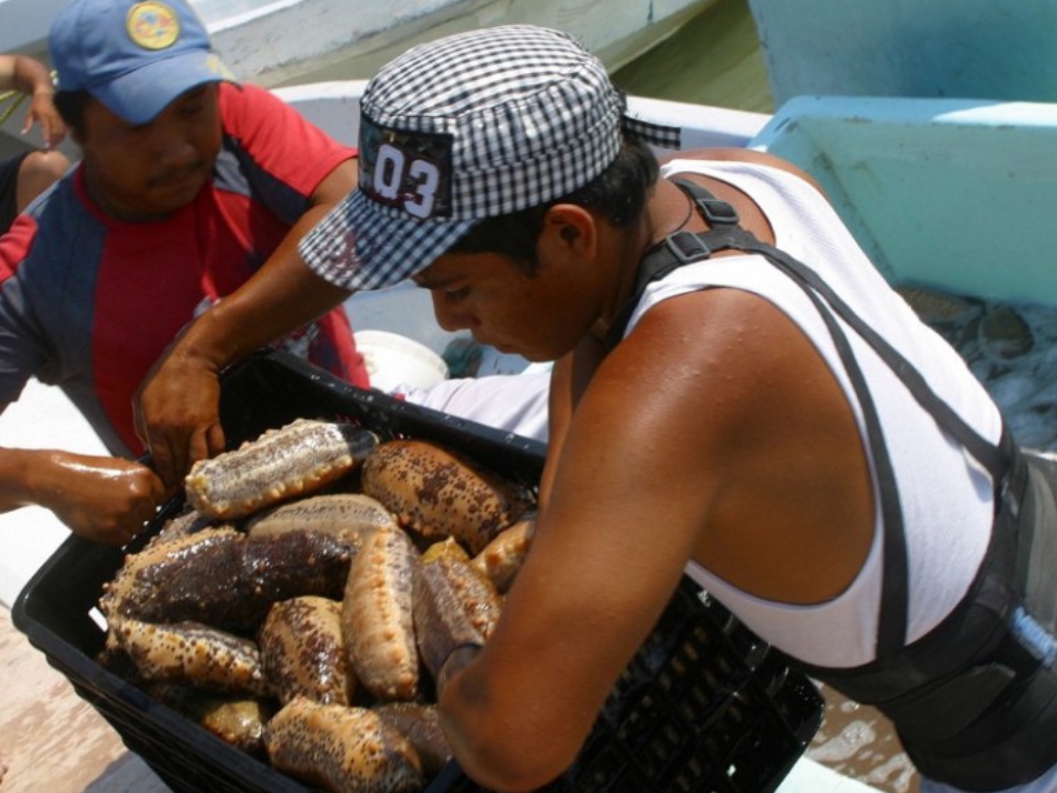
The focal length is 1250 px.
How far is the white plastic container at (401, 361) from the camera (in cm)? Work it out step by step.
Opposite edges: (364, 362), (445, 362)
Physical span ~ 33.8 cm
Apparent span = 445 - 364 = 81 px
Depth = focal length * physical span / apparent span = 1250 * 33.8 / 81 = 521.6 cm
